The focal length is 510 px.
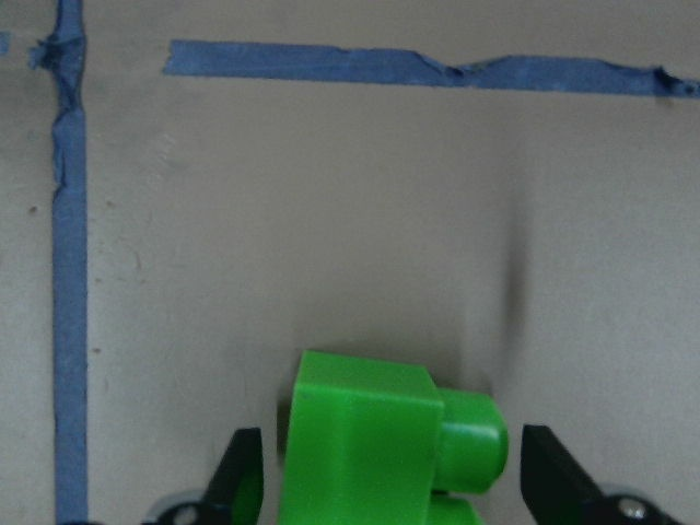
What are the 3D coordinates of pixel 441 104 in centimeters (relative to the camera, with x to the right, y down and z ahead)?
(2.6, -4.7, 15.1)

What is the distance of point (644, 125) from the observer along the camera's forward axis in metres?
0.153

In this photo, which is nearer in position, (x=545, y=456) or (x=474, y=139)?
(x=545, y=456)

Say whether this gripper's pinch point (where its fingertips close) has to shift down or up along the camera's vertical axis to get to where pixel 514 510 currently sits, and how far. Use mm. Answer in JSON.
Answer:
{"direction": "down", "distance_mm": 22}

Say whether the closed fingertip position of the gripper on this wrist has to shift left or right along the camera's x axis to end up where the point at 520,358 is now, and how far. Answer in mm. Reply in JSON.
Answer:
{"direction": "right", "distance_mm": 41}

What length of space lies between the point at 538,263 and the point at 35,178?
0.154 meters

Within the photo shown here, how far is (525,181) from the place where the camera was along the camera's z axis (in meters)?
0.154

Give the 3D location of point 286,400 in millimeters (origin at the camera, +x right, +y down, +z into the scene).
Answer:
(-21, 43, 159)

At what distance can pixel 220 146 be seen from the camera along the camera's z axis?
5.95 inches

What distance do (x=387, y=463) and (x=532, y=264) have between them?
74 mm

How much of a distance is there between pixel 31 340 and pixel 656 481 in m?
0.202

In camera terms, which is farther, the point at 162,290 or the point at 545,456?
the point at 162,290

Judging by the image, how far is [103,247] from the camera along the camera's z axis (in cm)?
15.3

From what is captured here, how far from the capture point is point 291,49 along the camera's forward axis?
0.149 metres

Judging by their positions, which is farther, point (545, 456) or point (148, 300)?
point (148, 300)

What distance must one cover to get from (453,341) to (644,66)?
0.101 metres

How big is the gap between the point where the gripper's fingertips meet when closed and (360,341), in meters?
0.034

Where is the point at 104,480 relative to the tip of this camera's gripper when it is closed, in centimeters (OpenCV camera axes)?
(-9.0, 1.1, 0.0)

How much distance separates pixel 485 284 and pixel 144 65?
12.1cm

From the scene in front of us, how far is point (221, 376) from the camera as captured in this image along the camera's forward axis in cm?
15.8

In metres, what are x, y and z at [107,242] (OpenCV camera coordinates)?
(-0.074, -0.006, 0.153)

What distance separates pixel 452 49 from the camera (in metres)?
0.150

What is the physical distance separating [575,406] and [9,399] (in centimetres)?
17.7

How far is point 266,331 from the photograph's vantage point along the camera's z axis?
0.514ft

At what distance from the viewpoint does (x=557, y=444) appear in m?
0.135
